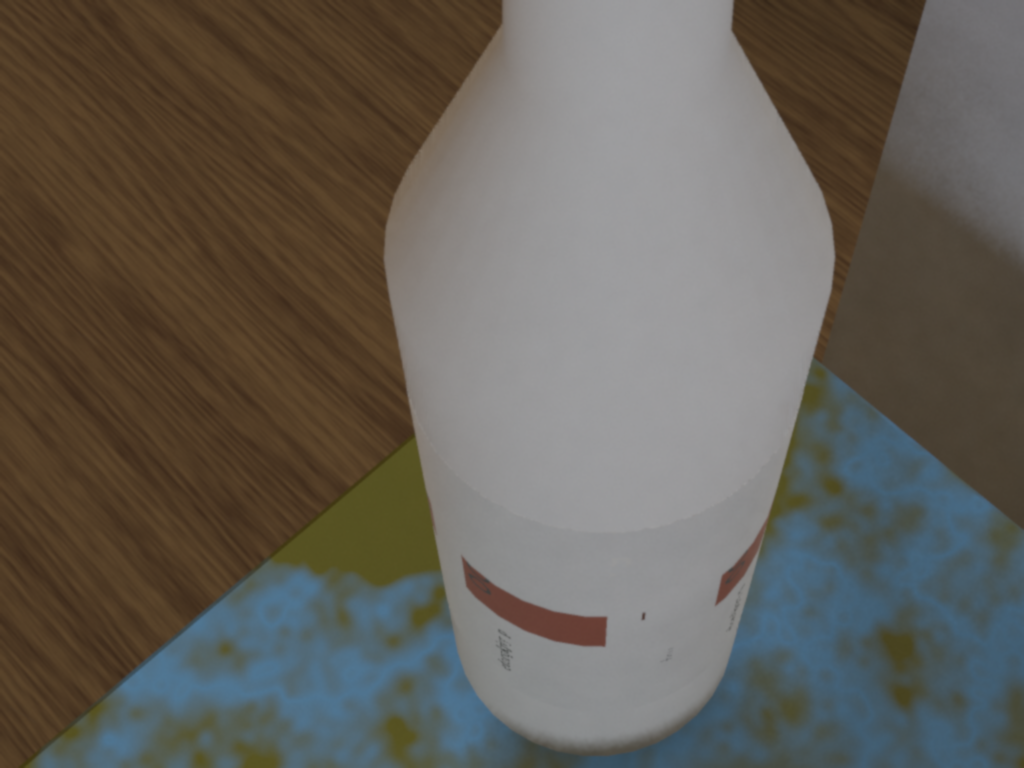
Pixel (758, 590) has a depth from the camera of 0.436 m.
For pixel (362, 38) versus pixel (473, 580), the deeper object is pixel (362, 38).
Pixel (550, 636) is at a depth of 0.337 m.
